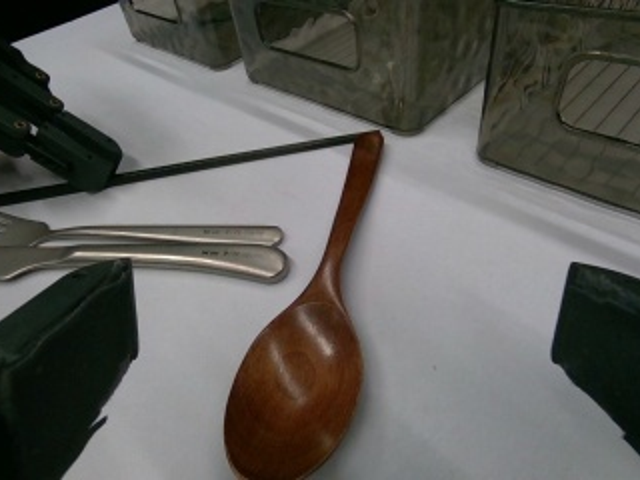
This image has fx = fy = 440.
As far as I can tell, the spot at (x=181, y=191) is 0.238m from the camera.
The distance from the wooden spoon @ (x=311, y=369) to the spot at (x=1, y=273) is 0.167m.
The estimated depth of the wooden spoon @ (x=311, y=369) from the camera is 0.144m.
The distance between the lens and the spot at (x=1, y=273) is 0.204m.
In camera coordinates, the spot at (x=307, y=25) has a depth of 0.245m.
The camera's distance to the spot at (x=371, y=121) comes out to 0.255m.
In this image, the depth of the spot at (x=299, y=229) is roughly 0.204m.
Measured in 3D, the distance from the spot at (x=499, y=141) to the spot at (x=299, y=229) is 0.103m.
